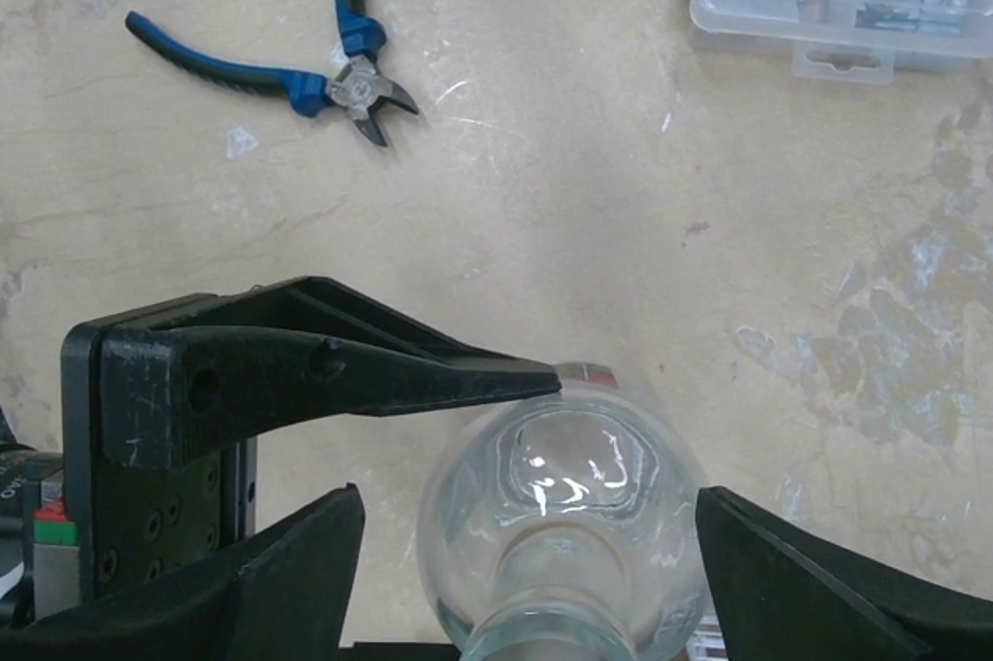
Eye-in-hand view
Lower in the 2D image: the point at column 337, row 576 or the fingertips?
The point at column 337, row 576.
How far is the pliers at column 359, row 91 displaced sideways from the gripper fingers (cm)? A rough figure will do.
8 centimetres to the left.
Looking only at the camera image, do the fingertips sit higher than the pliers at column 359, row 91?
No.
